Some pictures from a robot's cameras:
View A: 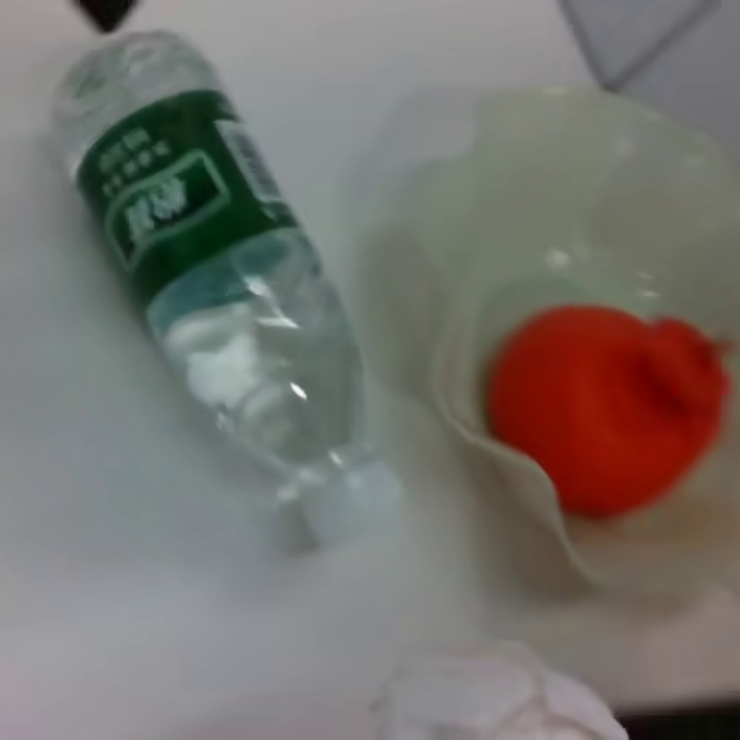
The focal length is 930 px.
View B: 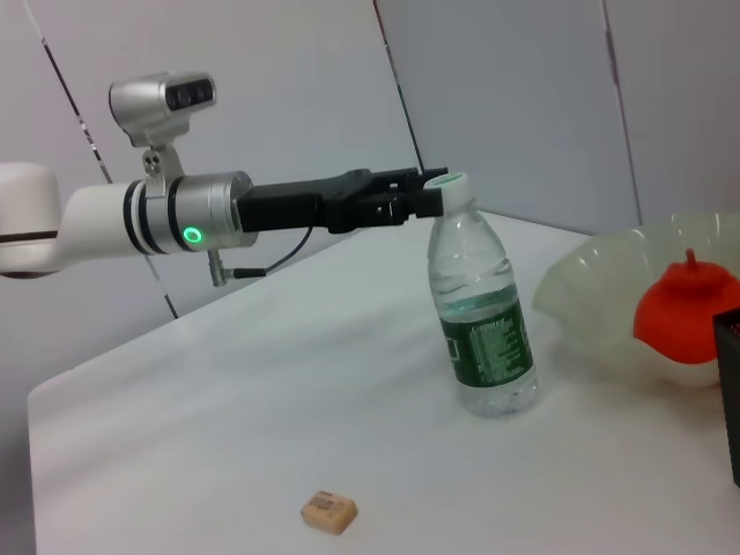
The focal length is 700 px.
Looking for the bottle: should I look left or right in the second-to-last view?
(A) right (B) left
B
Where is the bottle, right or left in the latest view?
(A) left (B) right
B
